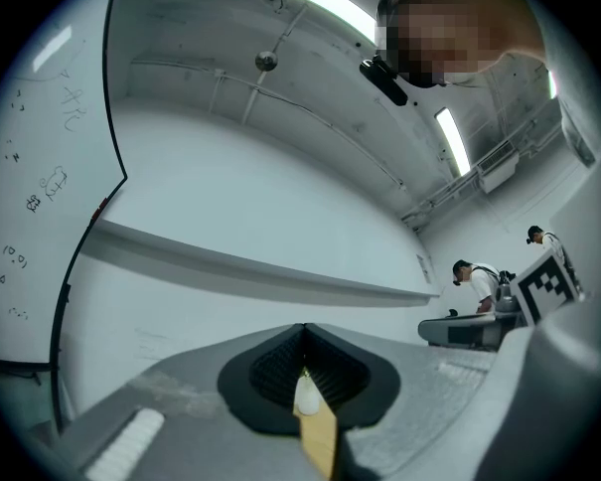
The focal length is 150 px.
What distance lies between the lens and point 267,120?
4.532 ft

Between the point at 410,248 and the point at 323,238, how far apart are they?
6.398ft

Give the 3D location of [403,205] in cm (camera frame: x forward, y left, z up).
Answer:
(237.8, -186.1, 64.6)

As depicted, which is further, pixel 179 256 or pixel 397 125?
pixel 397 125

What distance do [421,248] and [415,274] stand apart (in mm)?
1251

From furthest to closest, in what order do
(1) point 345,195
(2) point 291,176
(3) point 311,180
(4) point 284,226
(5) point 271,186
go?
(1) point 345,195 → (3) point 311,180 → (2) point 291,176 → (5) point 271,186 → (4) point 284,226

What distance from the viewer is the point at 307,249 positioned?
90.5 centimetres

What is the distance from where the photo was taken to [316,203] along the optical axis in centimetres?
122.9

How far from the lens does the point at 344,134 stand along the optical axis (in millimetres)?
1419

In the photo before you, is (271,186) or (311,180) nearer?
(271,186)

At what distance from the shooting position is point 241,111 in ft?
4.14

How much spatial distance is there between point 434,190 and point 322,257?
293.0 cm

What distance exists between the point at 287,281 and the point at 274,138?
5.078 feet

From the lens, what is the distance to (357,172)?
1932mm

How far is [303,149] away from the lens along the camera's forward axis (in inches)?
66.08

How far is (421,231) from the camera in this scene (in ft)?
9.56

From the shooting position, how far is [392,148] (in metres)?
1.75

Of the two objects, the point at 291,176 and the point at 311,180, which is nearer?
the point at 291,176

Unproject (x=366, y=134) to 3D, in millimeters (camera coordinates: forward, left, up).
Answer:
(1644, -853, 1384)

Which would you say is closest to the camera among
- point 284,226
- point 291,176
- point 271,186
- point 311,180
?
point 284,226

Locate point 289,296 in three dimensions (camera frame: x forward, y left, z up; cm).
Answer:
(85.6, 6.4, -33.5)

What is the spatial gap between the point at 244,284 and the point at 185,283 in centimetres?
30.0

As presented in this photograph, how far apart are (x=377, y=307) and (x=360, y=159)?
1773mm
